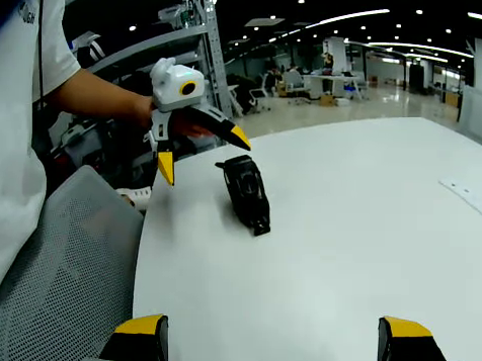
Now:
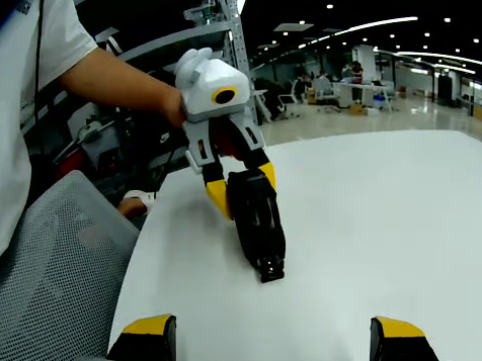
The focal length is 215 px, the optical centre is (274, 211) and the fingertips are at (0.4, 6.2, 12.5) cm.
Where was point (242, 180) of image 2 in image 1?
[234, 164]
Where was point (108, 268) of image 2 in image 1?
[123, 252]
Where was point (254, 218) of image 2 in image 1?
[247, 189]
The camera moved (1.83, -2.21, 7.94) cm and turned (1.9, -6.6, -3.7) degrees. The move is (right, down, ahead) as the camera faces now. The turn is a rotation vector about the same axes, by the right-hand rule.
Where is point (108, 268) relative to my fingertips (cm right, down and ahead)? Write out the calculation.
In image 1: (123, 252)
Lens distortion: too large to triangulate
Depth ≈ 23.2 cm
Right of the camera ≈ -23.7 cm
Down from the camera ≈ 8.2 cm
Offset = (right, down, depth) − fingertips = (-23.7, 8.2, 23.2) − (0.4, 6.2, 12.5) = (-24.1, 2.0, 10.7) cm
Between the fingers? no
